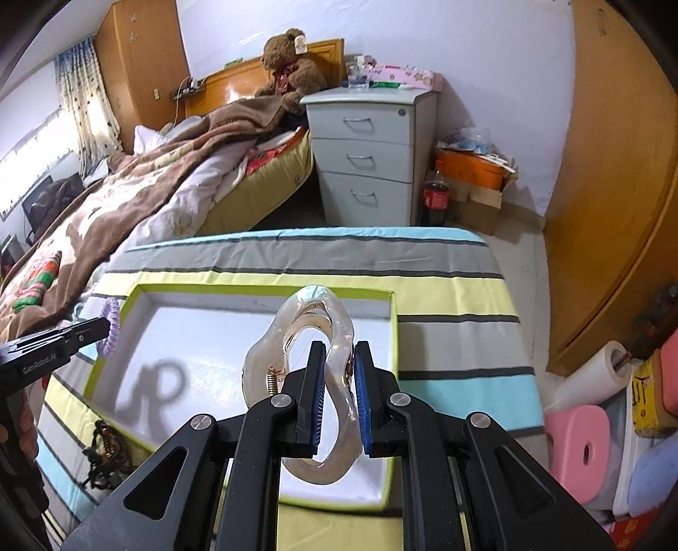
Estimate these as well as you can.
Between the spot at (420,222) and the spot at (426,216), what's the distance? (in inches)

1.8 inches

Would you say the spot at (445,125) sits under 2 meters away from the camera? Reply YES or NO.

YES

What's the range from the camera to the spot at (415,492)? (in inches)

1.7 inches

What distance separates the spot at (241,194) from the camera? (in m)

0.749 meters

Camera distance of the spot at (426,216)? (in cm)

98.6 centimeters

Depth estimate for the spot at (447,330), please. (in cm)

20.1 centimeters

